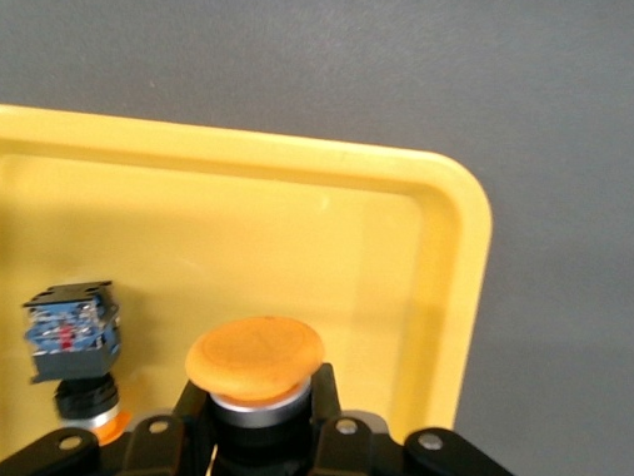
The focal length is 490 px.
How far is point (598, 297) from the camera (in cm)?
27.0
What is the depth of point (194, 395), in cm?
13.7
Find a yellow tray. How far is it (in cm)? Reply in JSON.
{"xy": [211, 224], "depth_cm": 24.6}
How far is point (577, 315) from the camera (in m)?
0.272
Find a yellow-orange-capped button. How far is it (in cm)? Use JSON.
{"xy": [255, 361], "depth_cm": 12.9}
